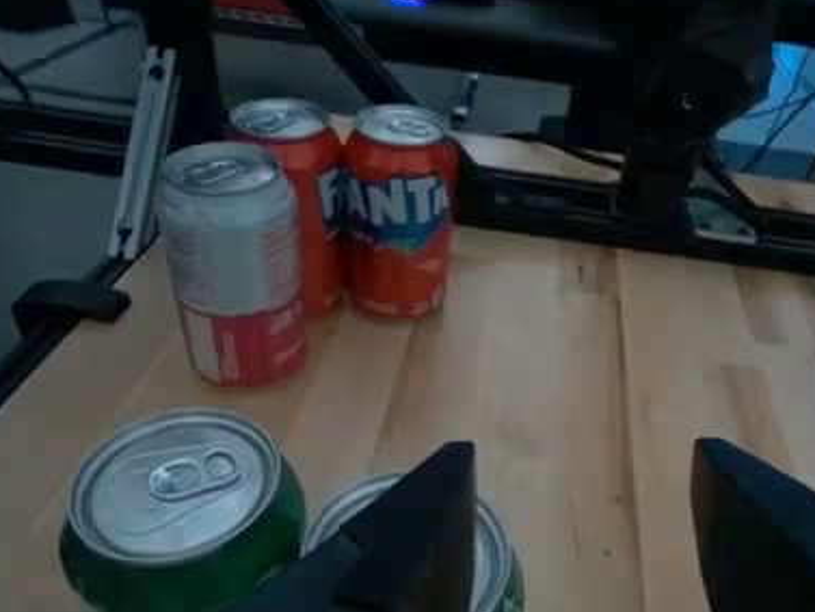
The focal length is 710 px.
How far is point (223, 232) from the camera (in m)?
0.331
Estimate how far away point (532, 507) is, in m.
0.357
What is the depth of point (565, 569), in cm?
33.1
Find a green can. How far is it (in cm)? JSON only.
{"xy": [498, 580], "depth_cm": 18.2}
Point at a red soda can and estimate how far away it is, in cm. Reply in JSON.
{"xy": [228, 204], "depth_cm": 32.7}
